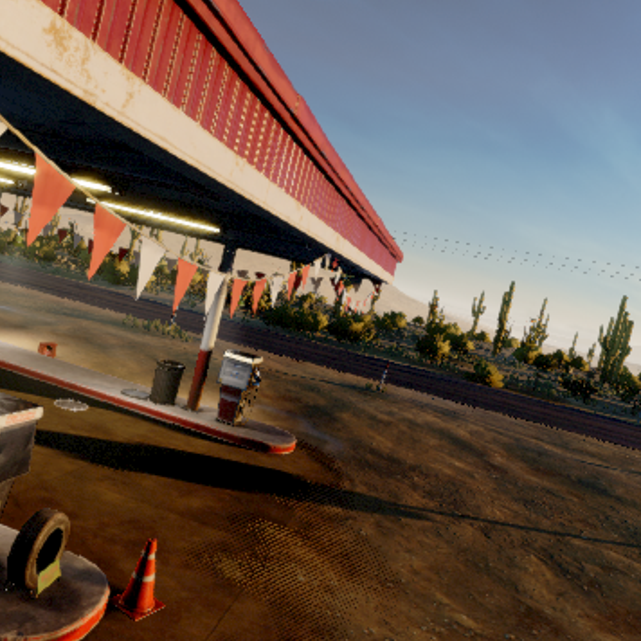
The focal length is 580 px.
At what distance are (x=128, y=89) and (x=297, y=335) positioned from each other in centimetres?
3053

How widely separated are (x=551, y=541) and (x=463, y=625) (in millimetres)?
4311

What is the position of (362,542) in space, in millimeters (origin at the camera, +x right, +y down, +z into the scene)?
(620, 3323, 8709)

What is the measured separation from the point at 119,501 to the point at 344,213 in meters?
5.04

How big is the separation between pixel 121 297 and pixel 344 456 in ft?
72.5

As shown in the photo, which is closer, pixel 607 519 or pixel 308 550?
pixel 308 550

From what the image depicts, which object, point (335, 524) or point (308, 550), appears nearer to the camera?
point (308, 550)

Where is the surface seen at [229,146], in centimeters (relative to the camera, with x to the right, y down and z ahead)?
(-53, -101, 332)

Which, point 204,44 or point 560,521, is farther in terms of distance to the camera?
point 560,521

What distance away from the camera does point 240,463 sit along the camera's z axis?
35.2 feet

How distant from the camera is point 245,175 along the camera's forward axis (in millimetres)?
3603

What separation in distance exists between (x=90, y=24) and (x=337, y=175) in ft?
12.5

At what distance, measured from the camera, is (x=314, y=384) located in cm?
1921

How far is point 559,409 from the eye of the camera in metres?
26.9

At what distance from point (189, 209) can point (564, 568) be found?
8.29 metres

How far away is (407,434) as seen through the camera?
15.7 m

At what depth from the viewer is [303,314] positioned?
113 feet

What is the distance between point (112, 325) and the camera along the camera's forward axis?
21678mm

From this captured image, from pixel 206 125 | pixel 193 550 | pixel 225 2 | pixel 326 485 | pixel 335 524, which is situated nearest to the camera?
pixel 225 2

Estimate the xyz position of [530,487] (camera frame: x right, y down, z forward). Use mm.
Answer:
(4881, 3879, 13669)

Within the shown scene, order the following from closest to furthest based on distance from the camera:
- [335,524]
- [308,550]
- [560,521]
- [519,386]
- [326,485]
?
[308,550]
[335,524]
[326,485]
[560,521]
[519,386]

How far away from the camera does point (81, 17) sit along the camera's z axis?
1.93 metres

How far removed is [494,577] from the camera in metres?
8.61
